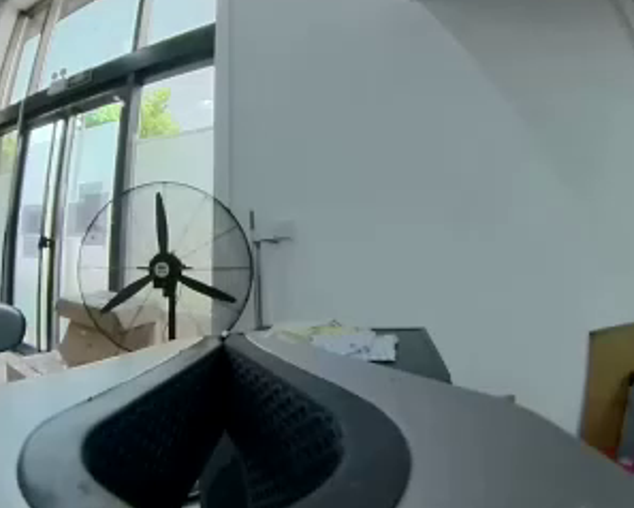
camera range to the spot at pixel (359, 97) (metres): 1.4
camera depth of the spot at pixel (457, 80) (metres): 1.3
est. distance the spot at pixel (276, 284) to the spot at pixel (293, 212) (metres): 0.3
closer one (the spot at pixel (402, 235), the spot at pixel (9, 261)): spot at pixel (402, 235)
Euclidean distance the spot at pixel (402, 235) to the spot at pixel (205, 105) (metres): 1.5
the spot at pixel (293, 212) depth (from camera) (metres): 1.5
